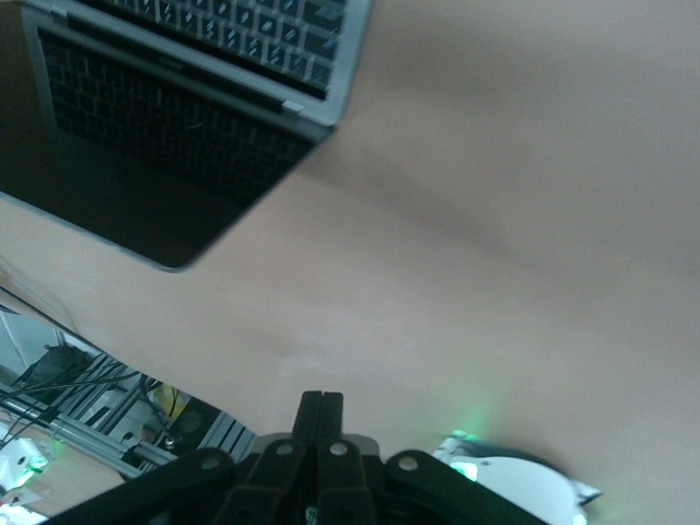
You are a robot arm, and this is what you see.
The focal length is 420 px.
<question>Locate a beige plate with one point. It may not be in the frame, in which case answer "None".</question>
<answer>None</answer>
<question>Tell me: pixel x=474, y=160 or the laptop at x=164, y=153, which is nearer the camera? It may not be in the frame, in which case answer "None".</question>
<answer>laptop at x=164, y=153</answer>
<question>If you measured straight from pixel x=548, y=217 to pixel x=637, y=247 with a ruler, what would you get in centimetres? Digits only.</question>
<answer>7.2</answer>
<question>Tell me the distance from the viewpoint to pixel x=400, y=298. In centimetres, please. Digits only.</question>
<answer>43.8</answer>
